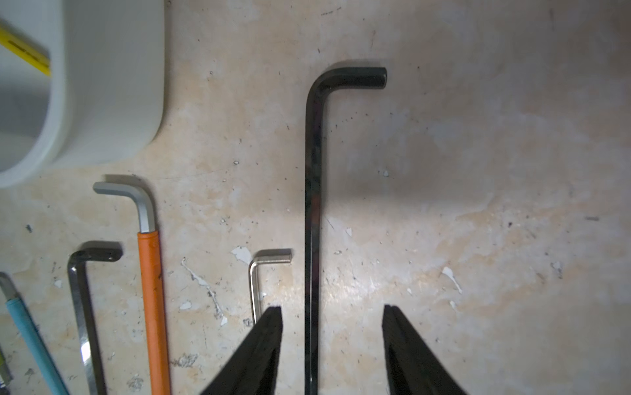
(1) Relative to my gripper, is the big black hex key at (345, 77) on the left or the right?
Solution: Easy: right.
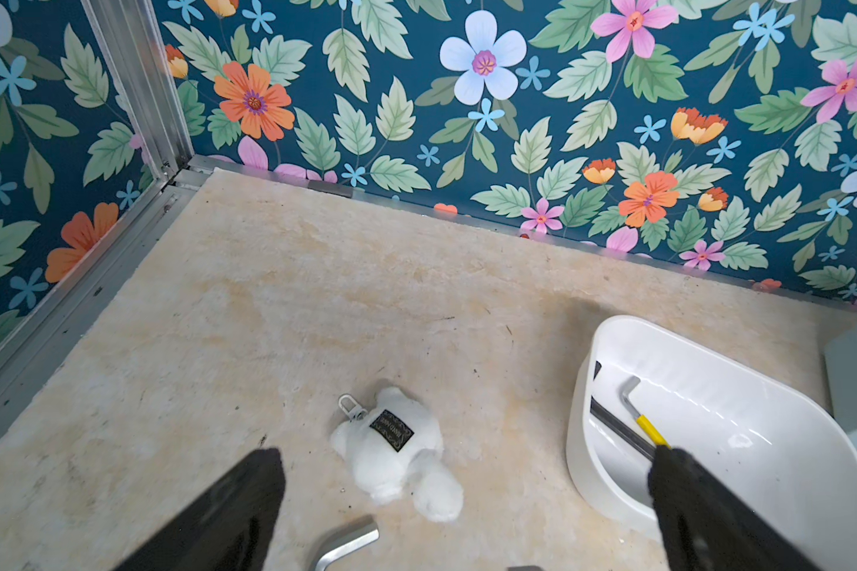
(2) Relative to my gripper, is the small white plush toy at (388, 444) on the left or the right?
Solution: Easy: left.
